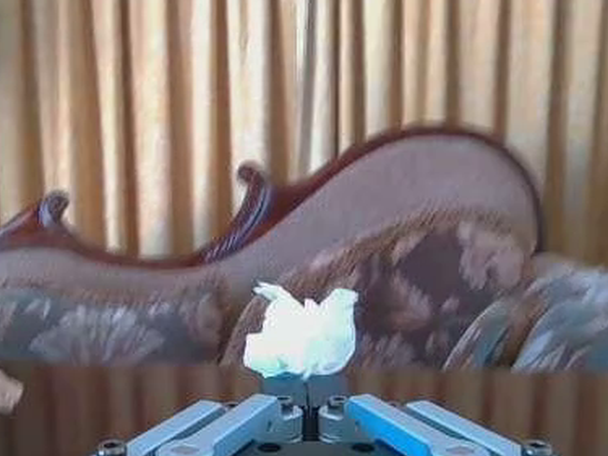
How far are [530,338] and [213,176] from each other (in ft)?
4.654

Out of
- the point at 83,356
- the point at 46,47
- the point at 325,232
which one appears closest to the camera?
the point at 83,356

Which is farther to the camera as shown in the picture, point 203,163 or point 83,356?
point 203,163

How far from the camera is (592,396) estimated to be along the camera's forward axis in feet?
1.752

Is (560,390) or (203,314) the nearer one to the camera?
(560,390)

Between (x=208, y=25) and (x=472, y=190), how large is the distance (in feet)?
3.681

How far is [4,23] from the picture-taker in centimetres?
222.4

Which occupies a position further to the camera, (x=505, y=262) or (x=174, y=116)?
(x=174, y=116)

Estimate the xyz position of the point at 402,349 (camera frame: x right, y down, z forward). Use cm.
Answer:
(22.6, 28.0, 146.4)

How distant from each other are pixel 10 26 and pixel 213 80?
0.759 meters

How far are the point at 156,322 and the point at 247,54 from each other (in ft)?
3.587

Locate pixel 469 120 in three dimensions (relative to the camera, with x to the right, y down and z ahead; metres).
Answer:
(0.584, -0.379, 2.288)

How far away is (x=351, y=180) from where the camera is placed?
1747mm

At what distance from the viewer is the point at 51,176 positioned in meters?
2.303

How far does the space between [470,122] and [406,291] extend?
101.0 centimetres

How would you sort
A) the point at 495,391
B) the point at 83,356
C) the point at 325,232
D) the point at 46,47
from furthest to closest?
the point at 46,47 > the point at 325,232 > the point at 83,356 > the point at 495,391

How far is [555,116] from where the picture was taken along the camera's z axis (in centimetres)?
228.7

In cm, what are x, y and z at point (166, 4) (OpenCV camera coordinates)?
(-48.4, -78.5, 221.0)

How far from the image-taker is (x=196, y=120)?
2263 mm

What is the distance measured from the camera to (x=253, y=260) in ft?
5.727

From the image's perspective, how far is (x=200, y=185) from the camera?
2.296 meters

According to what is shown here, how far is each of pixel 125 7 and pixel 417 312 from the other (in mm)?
1514

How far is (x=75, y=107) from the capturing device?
2.261m
